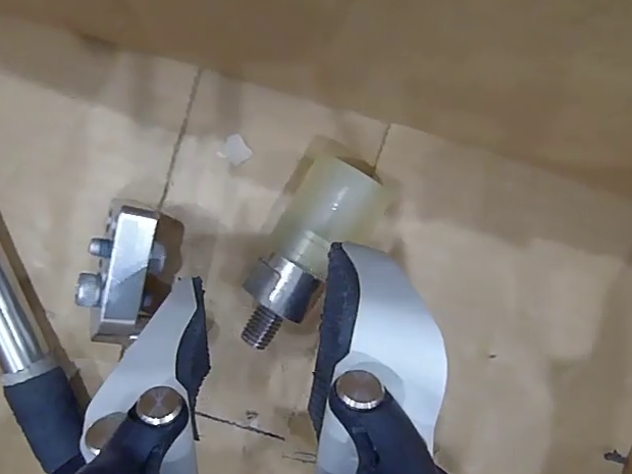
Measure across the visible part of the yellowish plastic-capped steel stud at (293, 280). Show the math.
Real size ~ 6.2 cm
Endpoints: (256, 347), (360, 164)
Apparent size = sqrt((360 - 256)**2 + (347 - 164)**2) = 210 px
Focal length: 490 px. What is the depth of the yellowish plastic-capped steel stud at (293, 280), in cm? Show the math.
Distance from the camera = focal length * real size / apparent size = 490 * 6.2 / 210 = 14.5 cm
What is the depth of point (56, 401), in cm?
15.0
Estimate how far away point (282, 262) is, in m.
0.142
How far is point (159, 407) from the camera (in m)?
0.085
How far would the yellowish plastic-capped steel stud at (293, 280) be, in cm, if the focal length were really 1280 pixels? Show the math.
Distance from the camera = focal length * real size / apparent size = 1280 * 6.2 / 210 = 37.8 cm
